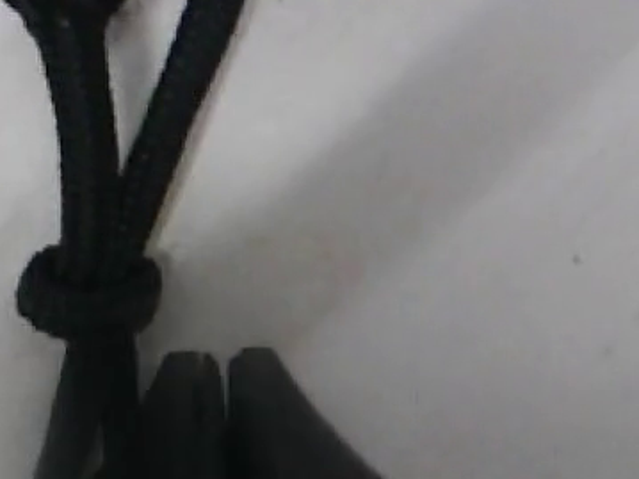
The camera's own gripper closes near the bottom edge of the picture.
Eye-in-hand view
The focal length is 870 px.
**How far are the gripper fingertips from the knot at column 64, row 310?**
1.2 inches.

